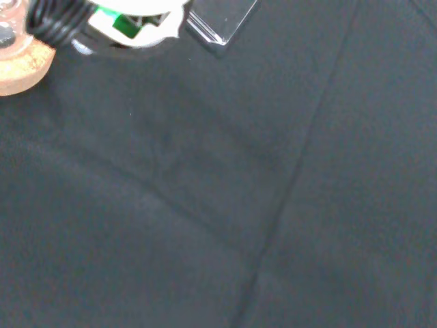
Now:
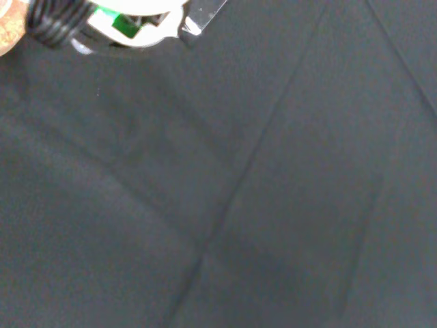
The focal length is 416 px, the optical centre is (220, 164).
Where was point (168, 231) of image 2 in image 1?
[217, 247]
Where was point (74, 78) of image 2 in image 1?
[105, 100]
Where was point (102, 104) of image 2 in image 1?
[136, 123]
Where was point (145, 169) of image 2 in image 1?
[186, 184]
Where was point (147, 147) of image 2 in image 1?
[185, 161]
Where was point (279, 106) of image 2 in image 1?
[322, 107]
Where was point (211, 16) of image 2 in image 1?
[237, 24]
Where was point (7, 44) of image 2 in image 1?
[34, 70]
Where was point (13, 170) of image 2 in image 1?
[53, 195]
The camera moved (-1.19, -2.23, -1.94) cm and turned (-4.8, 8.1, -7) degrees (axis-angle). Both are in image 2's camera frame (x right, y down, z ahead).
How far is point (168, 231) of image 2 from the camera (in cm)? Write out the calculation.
In image 1: (217, 247)
Lens distortion: small
With the camera's turn undone = (217, 247) rotated by (4.8, -8.1, 7) degrees = (150, 208)
Shift in y = 208 − 231 = -23 px
Pixels from centre = 208 − 164 = 44 px
Depth = (focal length × move down − pixels from centre × move ahead) ÷ shift = (416 × (-2.23) − 44 × (-1.94)) ÷ (-23) = (-927.68 − (-85.36)) ÷ (-23) = -842.32 ÷ (-23) = 36.6 cm
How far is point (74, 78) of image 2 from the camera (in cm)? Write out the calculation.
In image 1: (105, 100)
Lens distortion: small
With the camera's turn undone = (105, 100) rotated by (4.8, -8.1, 7) degrees = (48, 41)
Shift in y = 41 − 78 = -37 px
Pixels from centre = 41 − 164 = -123 px
Depth = (focal length × move down − pixels from centre × move ahead) ÷ shift = (416 × (-2.23) − (-123) × (-1.94)) ÷ (-37) = (-927.68 − 238.62) ÷ (-37) = -1166.3 ÷ (-37) = 31.5 cm
